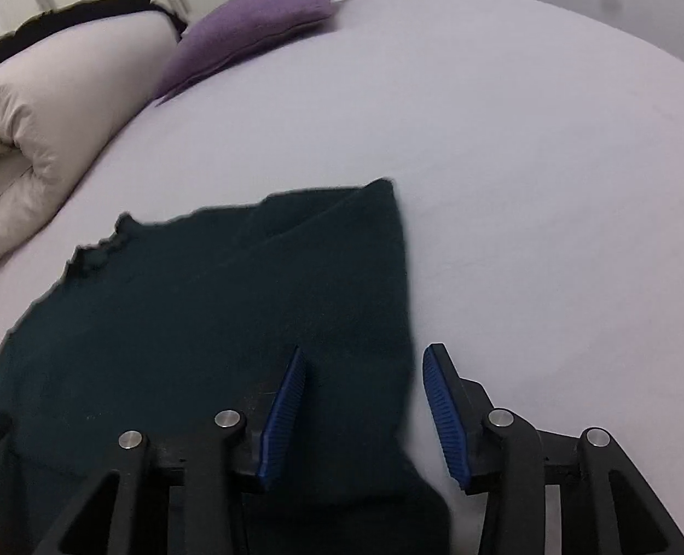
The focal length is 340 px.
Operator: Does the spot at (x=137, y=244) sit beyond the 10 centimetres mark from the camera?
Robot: yep
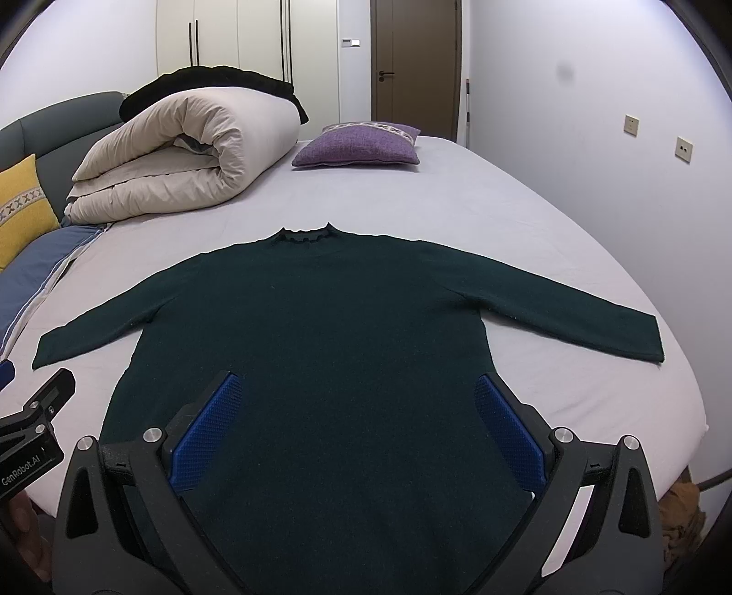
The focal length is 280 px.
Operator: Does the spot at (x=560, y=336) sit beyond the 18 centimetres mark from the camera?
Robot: yep
